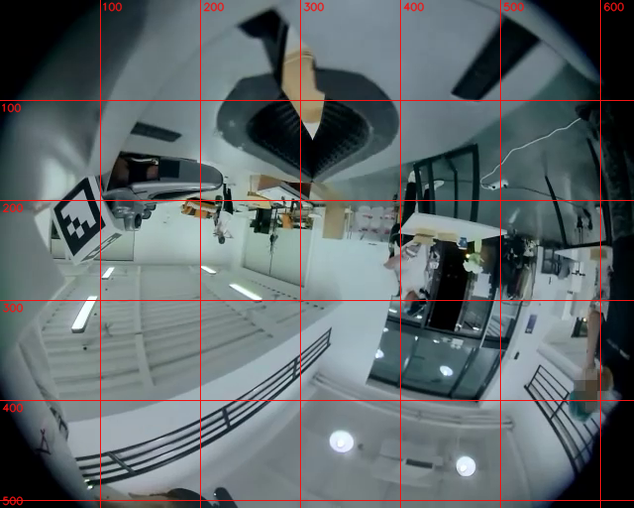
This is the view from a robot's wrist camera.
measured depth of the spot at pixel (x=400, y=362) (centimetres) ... 313
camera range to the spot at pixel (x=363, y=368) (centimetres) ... 334
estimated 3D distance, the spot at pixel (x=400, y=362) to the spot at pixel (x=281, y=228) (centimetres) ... 539
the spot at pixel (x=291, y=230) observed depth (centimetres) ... 478
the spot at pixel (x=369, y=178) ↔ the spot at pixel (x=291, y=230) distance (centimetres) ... 334
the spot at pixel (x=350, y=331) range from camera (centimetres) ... 360
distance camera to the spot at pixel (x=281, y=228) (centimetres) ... 501
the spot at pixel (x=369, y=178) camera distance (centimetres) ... 180
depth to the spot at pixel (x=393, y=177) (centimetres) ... 161
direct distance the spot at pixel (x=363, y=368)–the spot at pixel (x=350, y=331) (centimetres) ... 112
